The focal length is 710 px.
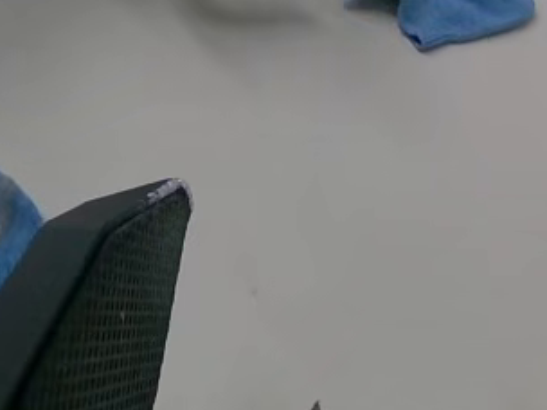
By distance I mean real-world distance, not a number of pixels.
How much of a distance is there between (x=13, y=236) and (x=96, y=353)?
191 millimetres

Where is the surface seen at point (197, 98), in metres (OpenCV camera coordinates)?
(-0.032, -0.046, 0.304)

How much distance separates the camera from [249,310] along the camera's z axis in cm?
24.4

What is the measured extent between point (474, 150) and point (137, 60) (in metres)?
0.152

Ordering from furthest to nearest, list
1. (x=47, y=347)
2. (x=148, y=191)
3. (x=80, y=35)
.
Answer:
(x=80, y=35), (x=148, y=191), (x=47, y=347)

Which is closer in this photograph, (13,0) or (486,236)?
(486,236)

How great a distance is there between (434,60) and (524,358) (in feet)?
0.479

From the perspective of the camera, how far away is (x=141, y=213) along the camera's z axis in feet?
0.287

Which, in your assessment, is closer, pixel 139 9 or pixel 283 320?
pixel 283 320

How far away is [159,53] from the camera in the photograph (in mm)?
320

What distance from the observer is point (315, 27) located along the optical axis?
33.0 centimetres

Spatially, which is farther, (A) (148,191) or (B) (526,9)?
(B) (526,9)

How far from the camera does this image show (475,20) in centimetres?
32.6

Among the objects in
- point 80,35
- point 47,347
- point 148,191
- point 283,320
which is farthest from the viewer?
point 80,35

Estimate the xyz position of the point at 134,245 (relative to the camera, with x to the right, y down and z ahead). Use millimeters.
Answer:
(-16, 4, 85)

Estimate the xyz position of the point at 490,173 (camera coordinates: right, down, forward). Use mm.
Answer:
(87, -12, 275)

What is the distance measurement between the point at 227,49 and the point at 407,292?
144 mm

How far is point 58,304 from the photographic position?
0.226ft

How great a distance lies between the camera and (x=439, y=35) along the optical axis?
0.322 metres

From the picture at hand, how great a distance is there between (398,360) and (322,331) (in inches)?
1.04

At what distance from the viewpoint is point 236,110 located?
30.0 cm

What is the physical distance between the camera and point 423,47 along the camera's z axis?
0.318 meters

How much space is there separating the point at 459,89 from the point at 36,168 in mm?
176
